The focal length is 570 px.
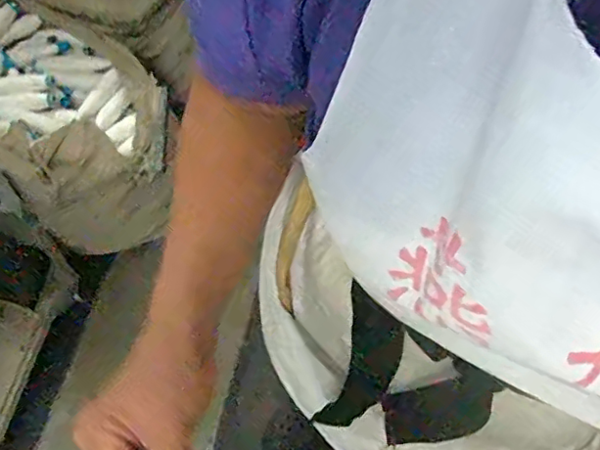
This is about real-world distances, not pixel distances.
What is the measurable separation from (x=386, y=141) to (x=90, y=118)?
3.524ft

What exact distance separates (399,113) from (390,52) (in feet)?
0.081

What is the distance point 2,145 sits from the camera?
1.059 meters

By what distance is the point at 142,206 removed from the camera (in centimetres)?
131.8

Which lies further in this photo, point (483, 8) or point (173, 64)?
point (173, 64)

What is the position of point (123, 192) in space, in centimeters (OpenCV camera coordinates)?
(-39.3, -7.3, 122.7)

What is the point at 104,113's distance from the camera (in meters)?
1.192

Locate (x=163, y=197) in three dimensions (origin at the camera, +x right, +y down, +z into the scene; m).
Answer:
(-0.335, -0.068, 1.364)

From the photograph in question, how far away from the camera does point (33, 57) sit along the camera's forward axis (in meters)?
1.228

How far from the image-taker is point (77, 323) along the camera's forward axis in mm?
1340

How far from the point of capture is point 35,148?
108.5 cm

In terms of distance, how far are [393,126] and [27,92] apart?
3.821 ft

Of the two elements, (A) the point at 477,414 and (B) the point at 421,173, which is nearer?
(B) the point at 421,173

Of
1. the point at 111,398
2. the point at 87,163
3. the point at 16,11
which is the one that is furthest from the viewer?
the point at 16,11

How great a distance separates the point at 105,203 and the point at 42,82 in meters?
0.297

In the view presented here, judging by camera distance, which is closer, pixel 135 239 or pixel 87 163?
pixel 87 163

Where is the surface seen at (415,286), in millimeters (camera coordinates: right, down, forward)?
(52, 29, 272)

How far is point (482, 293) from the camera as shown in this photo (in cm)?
22.7

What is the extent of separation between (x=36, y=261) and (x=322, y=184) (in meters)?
1.058

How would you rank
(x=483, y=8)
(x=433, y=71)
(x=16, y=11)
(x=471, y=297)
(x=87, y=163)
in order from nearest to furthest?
(x=483, y=8) → (x=433, y=71) → (x=471, y=297) → (x=87, y=163) → (x=16, y=11)

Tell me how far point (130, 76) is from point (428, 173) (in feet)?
3.718

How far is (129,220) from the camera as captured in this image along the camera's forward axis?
4.326 ft

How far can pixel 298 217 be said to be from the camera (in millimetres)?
449
